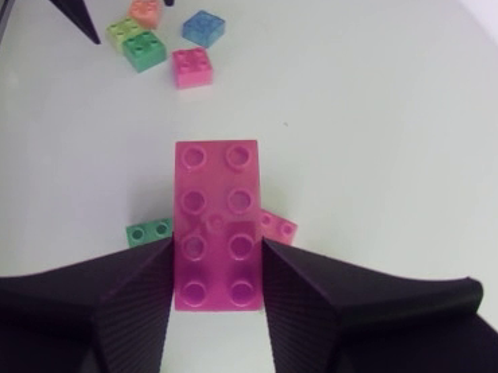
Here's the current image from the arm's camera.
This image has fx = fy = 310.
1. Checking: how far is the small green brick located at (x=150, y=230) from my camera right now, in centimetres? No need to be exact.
19 centimetres
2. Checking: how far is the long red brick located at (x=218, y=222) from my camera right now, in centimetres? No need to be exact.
11 centimetres
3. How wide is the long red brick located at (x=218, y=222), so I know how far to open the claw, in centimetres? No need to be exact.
3 centimetres
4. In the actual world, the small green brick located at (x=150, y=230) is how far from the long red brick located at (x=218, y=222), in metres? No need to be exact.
0.10 metres
